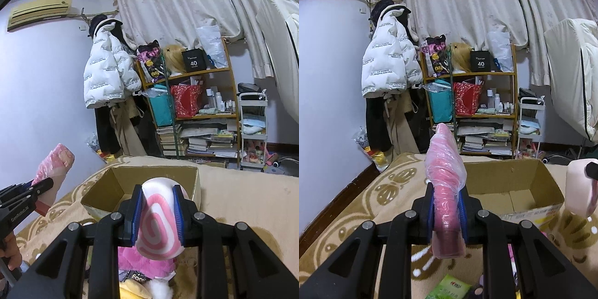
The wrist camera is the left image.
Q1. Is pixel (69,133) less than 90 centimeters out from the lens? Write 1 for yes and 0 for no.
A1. 0

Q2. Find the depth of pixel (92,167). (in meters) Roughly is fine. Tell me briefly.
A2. From the viewpoint of this photo, pixel (92,167) is 1.38 meters away.

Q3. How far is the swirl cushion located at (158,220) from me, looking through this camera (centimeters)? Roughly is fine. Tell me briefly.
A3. From the viewpoint of this photo, the swirl cushion located at (158,220) is 10 centimeters away.

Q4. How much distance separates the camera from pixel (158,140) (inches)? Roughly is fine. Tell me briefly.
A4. The range from the camera to pixel (158,140) is 50 inches.

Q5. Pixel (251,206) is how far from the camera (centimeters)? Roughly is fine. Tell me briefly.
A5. Measured from the camera, pixel (251,206) is 26 centimeters away.

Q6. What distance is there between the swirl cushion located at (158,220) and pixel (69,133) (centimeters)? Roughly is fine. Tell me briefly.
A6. The 3D distance between the swirl cushion located at (158,220) and pixel (69,133) comes to 133 centimeters.

